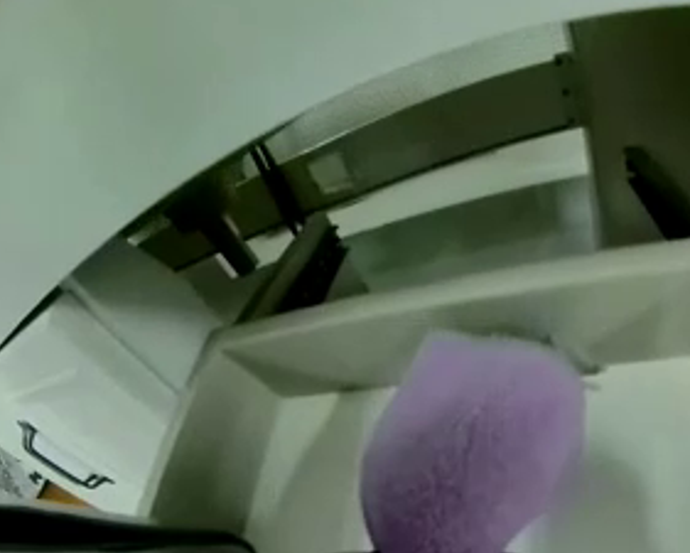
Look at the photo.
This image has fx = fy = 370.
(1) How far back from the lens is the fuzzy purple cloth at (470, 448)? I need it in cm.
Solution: 8.2 centimeters.
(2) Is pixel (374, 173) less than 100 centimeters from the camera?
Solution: Yep.
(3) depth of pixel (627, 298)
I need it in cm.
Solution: 10.4 centimeters.
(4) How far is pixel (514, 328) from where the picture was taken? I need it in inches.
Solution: 5.1 inches.
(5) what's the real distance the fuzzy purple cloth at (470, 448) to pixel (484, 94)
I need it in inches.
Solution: 17.9 inches.
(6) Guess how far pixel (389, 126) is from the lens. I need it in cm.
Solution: 48.4 centimeters.
